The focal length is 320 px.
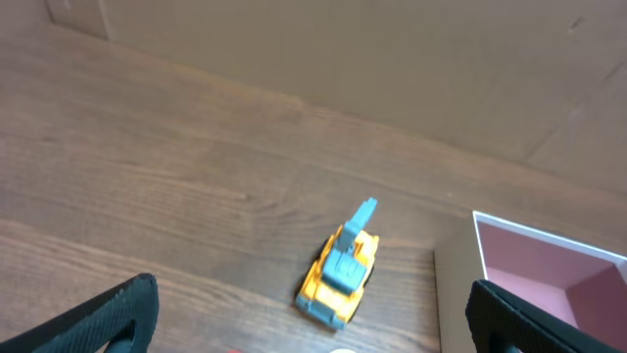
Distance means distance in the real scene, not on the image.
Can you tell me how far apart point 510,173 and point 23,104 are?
78.6cm

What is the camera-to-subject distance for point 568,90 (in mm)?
495

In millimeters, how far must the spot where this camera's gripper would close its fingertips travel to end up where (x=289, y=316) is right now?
258

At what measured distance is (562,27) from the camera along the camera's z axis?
1.431 ft

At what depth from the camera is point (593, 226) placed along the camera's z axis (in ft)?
1.760

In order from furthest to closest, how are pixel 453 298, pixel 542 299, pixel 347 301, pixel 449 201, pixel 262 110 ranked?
1. pixel 262 110
2. pixel 449 201
3. pixel 542 299
4. pixel 453 298
5. pixel 347 301

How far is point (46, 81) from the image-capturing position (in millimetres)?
474

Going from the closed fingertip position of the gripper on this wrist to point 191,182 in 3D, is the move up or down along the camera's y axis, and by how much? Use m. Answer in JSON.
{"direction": "up", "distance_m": 0.027}

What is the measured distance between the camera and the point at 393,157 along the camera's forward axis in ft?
1.766

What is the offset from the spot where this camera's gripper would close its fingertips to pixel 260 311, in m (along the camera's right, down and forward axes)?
(-0.056, 0.103, 0.228)

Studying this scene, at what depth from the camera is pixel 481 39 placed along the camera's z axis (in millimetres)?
465

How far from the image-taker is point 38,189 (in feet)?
1.171

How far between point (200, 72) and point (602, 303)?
679mm

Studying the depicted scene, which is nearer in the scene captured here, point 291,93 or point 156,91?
point 156,91

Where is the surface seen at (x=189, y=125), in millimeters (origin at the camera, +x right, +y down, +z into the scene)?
(-191, -80, 481)

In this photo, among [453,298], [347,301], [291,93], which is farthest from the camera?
[291,93]

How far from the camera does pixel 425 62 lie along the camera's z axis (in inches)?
19.81

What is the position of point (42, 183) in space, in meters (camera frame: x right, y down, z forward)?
(-0.314, 0.007, 0.362)

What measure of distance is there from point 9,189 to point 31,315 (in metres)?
0.157

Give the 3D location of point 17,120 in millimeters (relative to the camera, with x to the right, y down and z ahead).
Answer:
(-393, -76, 415)

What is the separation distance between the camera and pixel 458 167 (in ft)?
1.843

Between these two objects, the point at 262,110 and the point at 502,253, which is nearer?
the point at 502,253

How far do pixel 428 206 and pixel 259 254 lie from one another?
0.870ft

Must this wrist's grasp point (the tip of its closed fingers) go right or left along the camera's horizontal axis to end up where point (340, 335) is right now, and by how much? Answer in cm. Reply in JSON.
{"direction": "right", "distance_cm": 2.7}

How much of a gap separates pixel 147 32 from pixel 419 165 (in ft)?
1.717

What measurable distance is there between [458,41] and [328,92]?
22.0 centimetres
